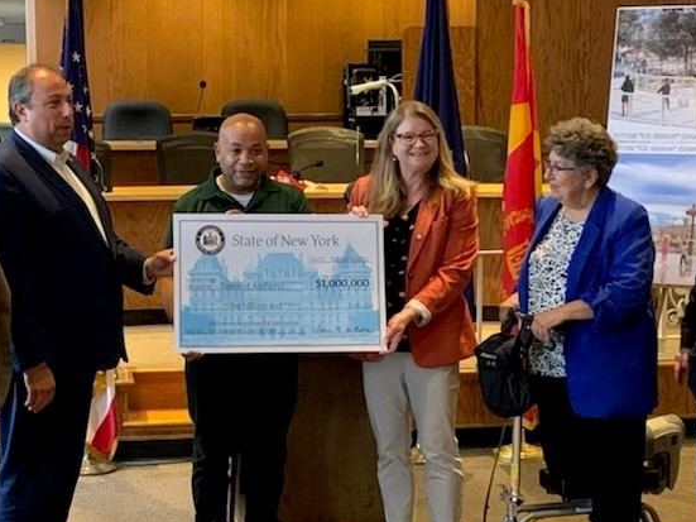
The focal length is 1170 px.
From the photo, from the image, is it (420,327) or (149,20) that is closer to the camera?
(420,327)

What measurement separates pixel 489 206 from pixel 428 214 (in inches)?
118

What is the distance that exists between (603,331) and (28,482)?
162cm

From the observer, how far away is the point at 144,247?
6468mm

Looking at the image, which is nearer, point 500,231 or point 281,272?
point 281,272

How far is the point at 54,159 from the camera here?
3151 millimetres

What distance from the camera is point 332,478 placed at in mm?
3913

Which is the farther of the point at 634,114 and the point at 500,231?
the point at 500,231

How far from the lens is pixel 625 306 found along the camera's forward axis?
3186 millimetres

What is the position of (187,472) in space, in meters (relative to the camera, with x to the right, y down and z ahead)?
(-0.67, 0.88, 4.85)

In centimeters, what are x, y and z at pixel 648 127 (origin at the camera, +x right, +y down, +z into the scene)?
(129, -57, 509)

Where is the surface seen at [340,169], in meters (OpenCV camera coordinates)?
(-0.05, -0.60, 7.72)

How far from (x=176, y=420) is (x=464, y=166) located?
66.2 inches

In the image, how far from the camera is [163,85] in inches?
429

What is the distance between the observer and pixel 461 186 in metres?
3.48

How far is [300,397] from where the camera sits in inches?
153

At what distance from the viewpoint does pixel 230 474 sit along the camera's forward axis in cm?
386

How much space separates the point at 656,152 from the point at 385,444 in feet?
7.17

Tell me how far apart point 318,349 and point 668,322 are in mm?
2963

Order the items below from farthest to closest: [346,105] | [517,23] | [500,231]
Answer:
[346,105] → [500,231] → [517,23]

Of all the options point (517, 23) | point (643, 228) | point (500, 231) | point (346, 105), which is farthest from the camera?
point (346, 105)

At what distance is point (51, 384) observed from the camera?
3.04 meters

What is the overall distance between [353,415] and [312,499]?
12.3 inches
